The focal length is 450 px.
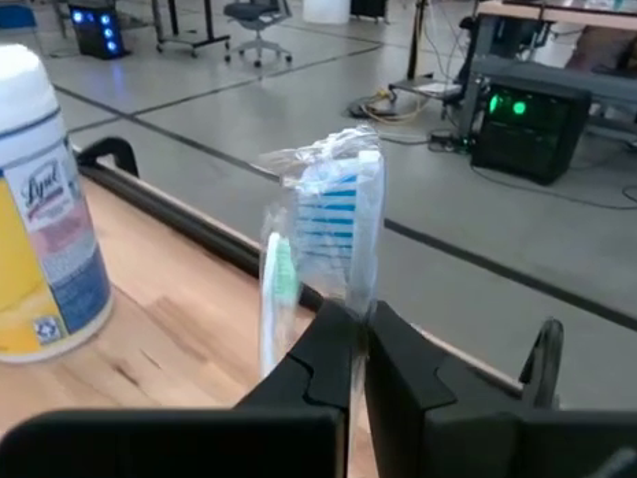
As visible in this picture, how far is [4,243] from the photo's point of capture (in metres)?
0.282

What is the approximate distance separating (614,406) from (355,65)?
412.4 cm

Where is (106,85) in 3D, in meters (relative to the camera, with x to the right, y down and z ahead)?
(-1.839, -1.328, 3.821)

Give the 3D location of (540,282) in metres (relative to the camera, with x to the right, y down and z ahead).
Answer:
(0.915, 0.181, 1.845)

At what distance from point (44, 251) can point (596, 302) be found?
195.6 cm

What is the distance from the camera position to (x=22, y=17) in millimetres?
5261

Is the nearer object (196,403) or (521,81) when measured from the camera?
(196,403)

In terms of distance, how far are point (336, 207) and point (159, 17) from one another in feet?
19.041

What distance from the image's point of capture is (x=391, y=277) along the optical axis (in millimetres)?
1837

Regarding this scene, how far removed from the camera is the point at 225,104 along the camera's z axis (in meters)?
3.556

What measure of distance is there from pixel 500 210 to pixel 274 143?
1465mm

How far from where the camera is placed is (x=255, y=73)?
4341 mm

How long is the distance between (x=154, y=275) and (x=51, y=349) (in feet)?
0.390

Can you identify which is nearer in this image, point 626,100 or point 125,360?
point 125,360

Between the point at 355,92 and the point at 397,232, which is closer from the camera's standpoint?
the point at 397,232

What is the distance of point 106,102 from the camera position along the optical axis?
3.492 m

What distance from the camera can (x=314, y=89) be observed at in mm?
3961

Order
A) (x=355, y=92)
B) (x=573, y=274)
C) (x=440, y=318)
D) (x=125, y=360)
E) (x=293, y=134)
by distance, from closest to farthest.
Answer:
1. (x=125, y=360)
2. (x=440, y=318)
3. (x=573, y=274)
4. (x=293, y=134)
5. (x=355, y=92)

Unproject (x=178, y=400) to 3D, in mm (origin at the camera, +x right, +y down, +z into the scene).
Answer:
(-102, 117, 320)

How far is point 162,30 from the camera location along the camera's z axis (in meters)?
5.127

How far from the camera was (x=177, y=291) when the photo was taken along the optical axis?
0.419m

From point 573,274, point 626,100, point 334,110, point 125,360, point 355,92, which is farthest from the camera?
point 355,92

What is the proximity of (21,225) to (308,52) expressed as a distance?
5256mm
